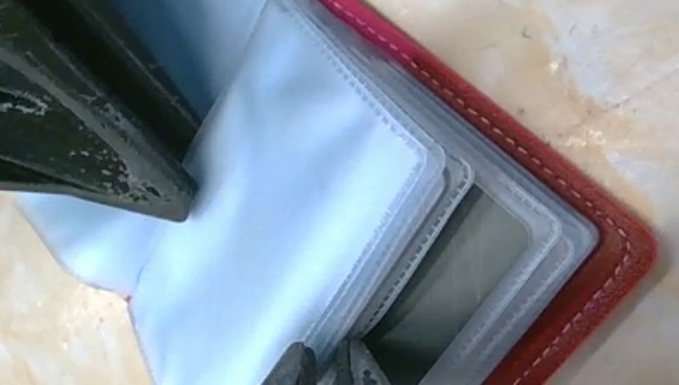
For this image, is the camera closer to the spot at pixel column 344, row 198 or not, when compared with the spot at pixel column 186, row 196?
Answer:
Yes
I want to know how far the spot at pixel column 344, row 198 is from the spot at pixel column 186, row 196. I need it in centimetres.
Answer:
4.1
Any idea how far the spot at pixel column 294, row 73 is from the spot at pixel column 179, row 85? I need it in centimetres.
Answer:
3.9
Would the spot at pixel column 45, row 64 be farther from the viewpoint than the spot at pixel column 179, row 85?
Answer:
No
